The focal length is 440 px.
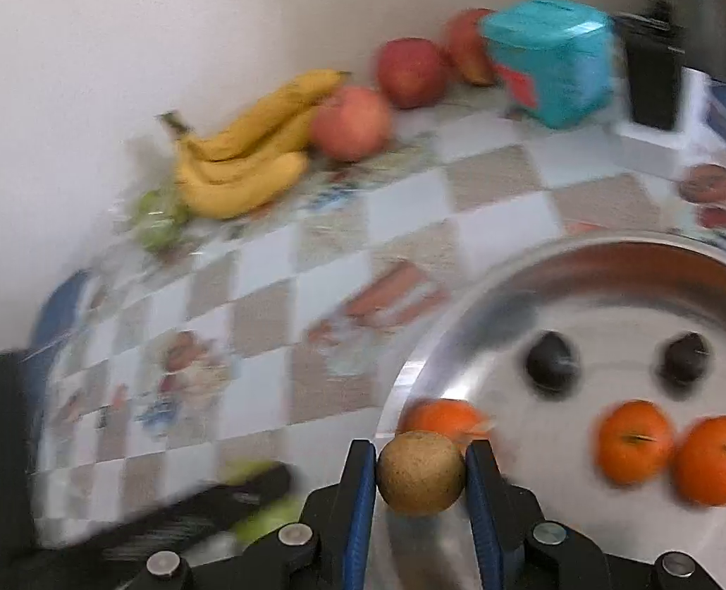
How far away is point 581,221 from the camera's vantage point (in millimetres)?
243

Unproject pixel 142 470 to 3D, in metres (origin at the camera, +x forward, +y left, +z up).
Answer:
(0.318, 0.196, -0.144)

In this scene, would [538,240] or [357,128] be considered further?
[357,128]

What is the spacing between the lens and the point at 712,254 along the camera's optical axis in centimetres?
16.0

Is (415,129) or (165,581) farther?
(415,129)

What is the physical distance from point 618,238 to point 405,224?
15.6 cm

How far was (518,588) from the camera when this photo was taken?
61mm

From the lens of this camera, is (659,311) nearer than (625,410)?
No

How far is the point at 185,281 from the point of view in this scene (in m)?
0.422

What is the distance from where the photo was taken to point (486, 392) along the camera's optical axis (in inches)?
8.42

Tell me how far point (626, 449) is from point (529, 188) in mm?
191

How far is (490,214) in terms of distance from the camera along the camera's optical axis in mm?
278

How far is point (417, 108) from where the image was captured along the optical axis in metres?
0.400

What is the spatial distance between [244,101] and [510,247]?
38.5 centimetres

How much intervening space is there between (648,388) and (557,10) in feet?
0.881

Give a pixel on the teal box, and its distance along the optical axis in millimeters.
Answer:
(552, 62), 250 millimeters

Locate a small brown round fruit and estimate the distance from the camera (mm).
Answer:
[421, 473], 106 mm

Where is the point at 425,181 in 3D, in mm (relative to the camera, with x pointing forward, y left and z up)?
(327, -47, 89)

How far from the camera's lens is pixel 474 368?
219mm
